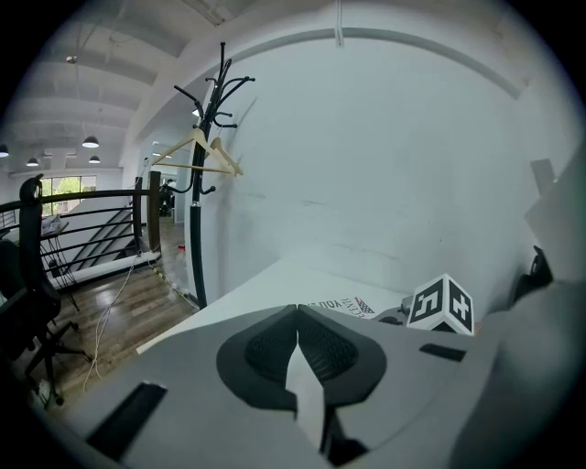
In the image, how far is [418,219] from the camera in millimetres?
437

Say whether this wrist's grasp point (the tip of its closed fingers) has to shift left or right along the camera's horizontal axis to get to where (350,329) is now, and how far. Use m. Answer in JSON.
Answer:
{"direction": "right", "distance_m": 0.024}

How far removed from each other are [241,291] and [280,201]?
16.54 inches

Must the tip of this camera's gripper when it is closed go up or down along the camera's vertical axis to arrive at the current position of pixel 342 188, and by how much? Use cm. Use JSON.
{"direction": "up", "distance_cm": 24.4}

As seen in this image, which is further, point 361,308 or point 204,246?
point 204,246

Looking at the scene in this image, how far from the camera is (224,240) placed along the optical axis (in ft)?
2.593

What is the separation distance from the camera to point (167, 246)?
6.995 ft

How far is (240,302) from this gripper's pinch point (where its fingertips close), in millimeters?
304

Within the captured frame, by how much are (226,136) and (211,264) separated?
84.3 cm

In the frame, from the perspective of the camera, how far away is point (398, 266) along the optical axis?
484mm

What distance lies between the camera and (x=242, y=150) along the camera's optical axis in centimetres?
66.3

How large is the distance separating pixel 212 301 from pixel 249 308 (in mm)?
888

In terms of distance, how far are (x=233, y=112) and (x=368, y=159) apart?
0.836 metres

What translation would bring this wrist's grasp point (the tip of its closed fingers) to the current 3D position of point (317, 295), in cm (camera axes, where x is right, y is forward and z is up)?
(6.4, 31.4, -14.0)

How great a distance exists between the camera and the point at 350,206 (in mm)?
526

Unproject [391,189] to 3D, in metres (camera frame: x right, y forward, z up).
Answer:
(0.373, 0.460, 0.180)

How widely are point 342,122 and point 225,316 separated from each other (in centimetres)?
79.2

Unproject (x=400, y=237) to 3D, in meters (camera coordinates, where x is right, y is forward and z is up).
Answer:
(0.417, 0.472, -0.008)

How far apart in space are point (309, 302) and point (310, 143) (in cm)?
62.3

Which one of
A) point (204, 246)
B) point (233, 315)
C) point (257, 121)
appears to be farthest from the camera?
point (204, 246)

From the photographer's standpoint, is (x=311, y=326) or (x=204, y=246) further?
(x=204, y=246)

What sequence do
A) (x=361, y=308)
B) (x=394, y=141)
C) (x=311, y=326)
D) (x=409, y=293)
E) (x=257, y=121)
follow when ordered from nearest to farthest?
1. (x=311, y=326)
2. (x=361, y=308)
3. (x=394, y=141)
4. (x=409, y=293)
5. (x=257, y=121)

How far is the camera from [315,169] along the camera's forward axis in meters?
0.552

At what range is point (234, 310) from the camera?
308mm

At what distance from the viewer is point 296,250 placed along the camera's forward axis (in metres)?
0.635

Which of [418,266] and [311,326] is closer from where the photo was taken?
[311,326]

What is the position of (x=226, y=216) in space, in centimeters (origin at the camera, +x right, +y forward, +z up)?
(-40.1, 75.9, 11.1)
